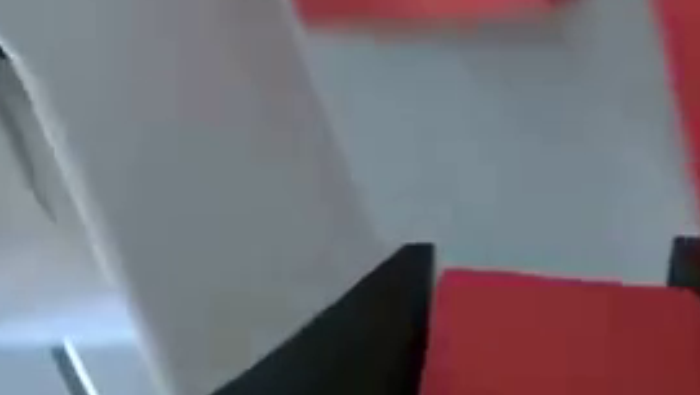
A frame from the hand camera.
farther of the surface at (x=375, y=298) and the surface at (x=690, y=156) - the surface at (x=690, y=156)
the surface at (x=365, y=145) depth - 17.4 centimeters
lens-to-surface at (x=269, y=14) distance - 17.8 centimeters
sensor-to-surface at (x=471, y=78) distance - 15.5 centimeters
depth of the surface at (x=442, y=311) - 8.2 centimeters
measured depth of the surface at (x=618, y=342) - 7.7 centimeters
